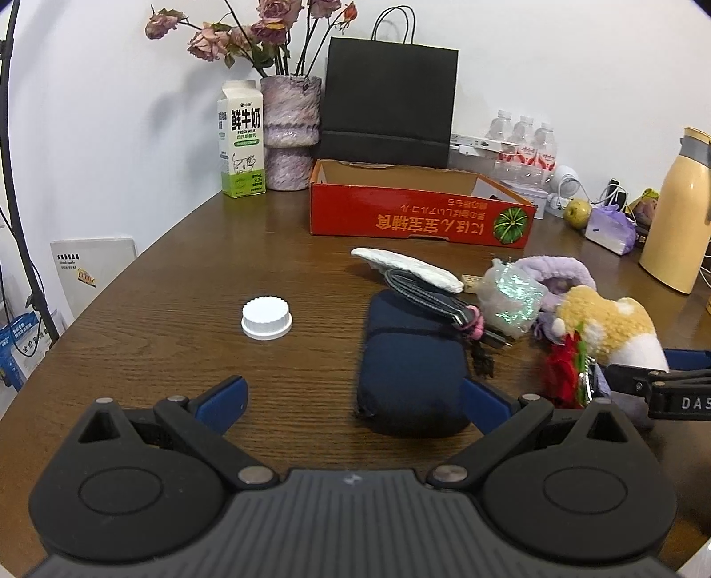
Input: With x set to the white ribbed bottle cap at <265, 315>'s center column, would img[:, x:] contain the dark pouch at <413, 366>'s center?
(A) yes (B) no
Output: A
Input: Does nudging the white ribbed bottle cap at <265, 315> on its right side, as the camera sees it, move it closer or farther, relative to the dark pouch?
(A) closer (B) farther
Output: B
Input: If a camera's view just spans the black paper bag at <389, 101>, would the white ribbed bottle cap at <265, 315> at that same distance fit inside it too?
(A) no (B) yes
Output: B
